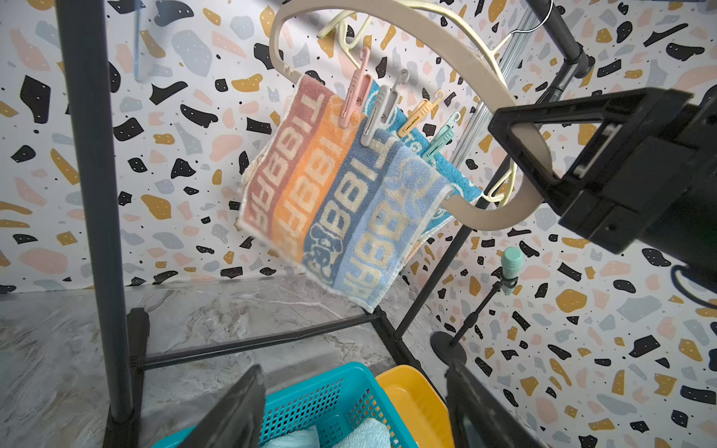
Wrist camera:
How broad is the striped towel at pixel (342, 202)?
Around 21.0 centimetres.
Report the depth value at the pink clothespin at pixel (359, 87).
Around 26.0 centimetres.
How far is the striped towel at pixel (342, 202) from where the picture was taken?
Around 29.3 centimetres.
